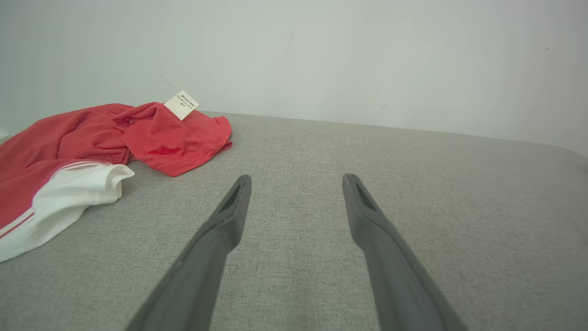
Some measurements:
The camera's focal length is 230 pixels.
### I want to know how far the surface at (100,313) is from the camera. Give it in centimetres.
15

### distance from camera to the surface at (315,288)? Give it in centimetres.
17

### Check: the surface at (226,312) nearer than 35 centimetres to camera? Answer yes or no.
Yes.

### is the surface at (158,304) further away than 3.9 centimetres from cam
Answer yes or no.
Yes.

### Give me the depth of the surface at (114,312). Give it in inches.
6

